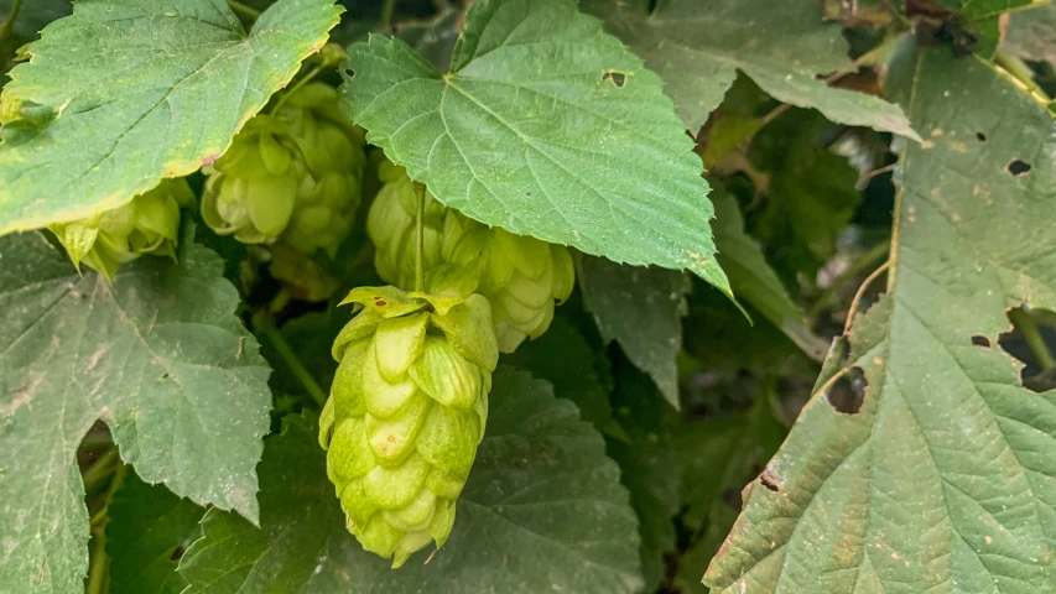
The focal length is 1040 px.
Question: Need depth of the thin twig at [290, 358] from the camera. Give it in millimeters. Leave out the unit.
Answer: 210

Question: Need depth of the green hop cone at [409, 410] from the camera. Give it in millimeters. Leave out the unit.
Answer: 154

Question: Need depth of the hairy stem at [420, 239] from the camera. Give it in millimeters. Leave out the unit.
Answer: 166

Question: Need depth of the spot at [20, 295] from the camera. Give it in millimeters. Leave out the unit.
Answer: 186

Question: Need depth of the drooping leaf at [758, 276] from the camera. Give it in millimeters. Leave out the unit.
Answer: 217

